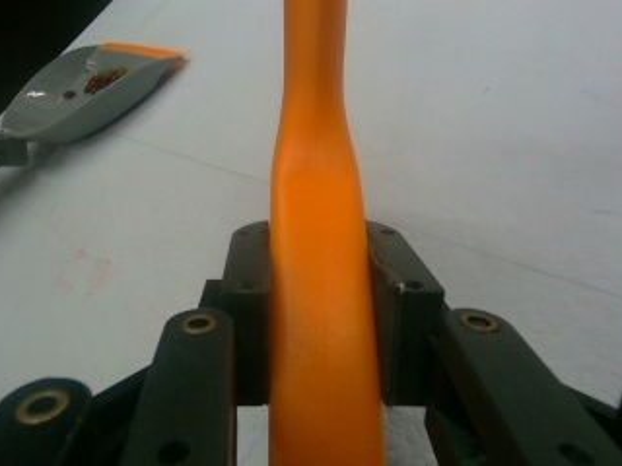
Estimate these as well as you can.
<question>Which one's further back, pixel [463, 422] or the dustpan at pixel [82, 88]?</question>
<answer>the dustpan at pixel [82, 88]</answer>
